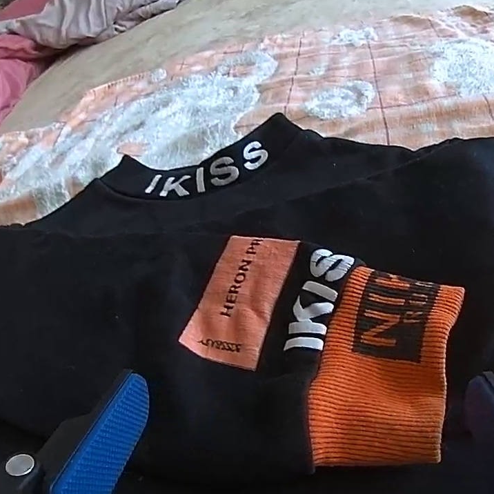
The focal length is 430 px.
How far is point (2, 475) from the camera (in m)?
0.061
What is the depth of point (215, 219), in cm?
25.3
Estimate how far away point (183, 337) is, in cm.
19.1
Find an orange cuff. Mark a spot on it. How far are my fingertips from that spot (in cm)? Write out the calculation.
Where the fingertips would meet: at (310, 379), depth ≈ 12.9 cm
Orange cuff: at (383, 390), depth ≈ 16.0 cm
Forward = object depth - fingertip depth = 16.0 - 12.9 = 3.1 cm
Right of the fingertips ≈ 2.9 cm
Down from the fingertips ≈ 1.4 cm
Distance = √(forward² + right² + down²) = √(3.1² + 2.9² + 1.4²) = 4.5 cm
